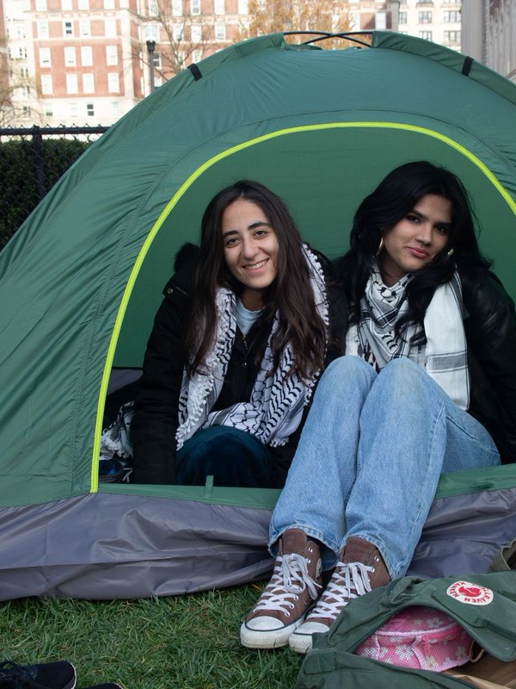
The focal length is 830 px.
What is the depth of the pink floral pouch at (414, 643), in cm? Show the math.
Edges: (362, 643), (472, 658)
Physical span: about 20.2 cm
Span in pixels = sqrt((472 - 362)^2 + (658 - 643)^2) = 111 px
Depth = focal length * physical span / span in pixels = 830 * 20.2 / 111 = 151.0 cm
